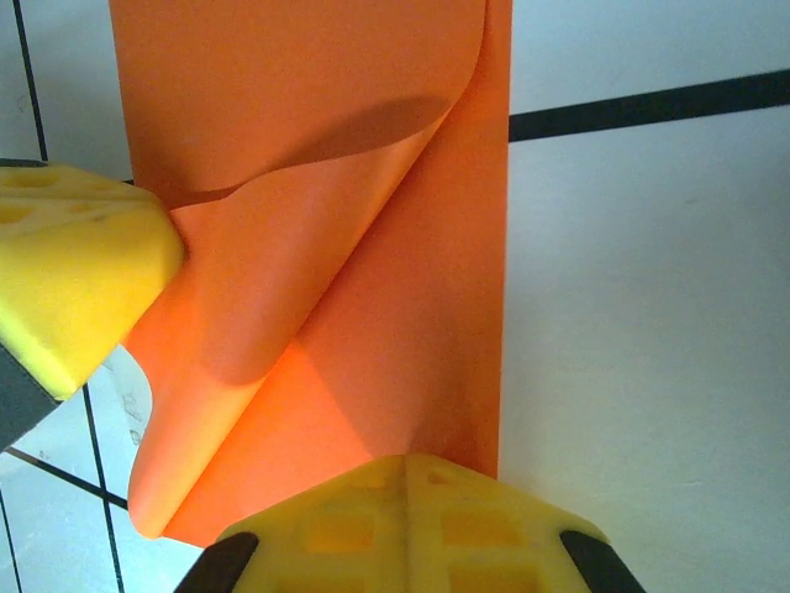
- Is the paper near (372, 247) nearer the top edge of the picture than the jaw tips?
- yes
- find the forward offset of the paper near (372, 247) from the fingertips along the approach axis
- 1.5 cm
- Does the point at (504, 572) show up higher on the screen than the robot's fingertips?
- no
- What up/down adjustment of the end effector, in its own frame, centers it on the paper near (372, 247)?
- 4.2 cm up
